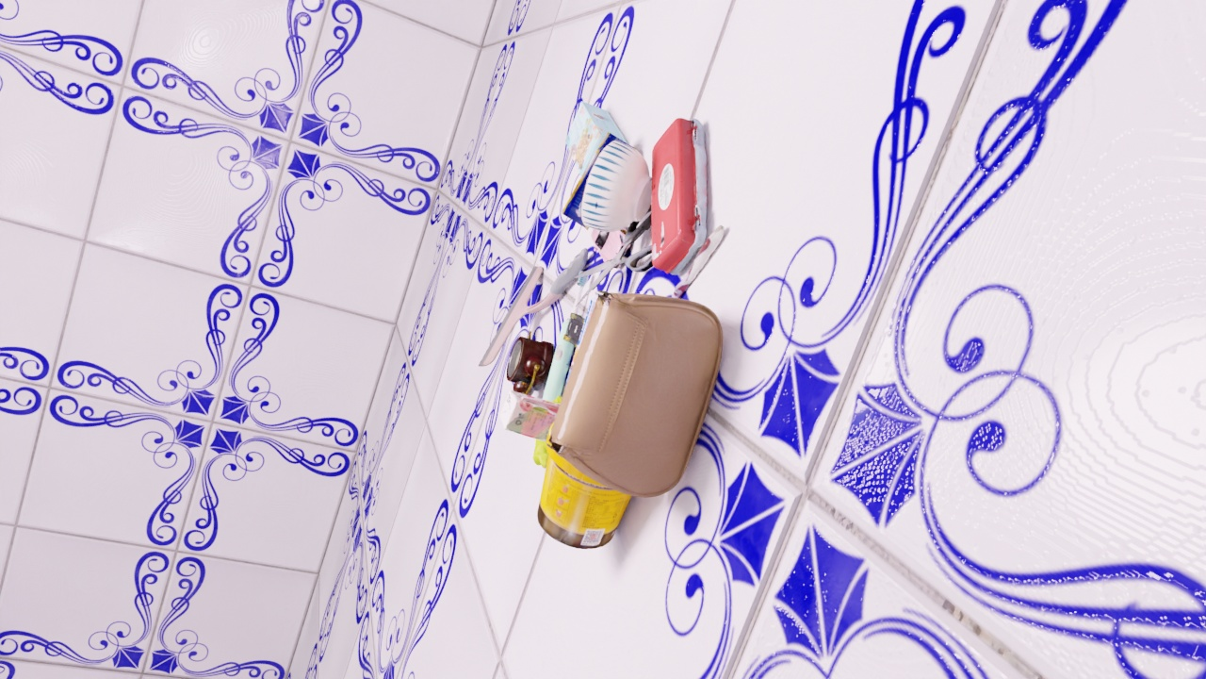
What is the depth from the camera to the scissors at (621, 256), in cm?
115.4
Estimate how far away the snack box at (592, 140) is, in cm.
138.3
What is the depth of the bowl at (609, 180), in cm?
111.4
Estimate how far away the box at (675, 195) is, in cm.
104.3
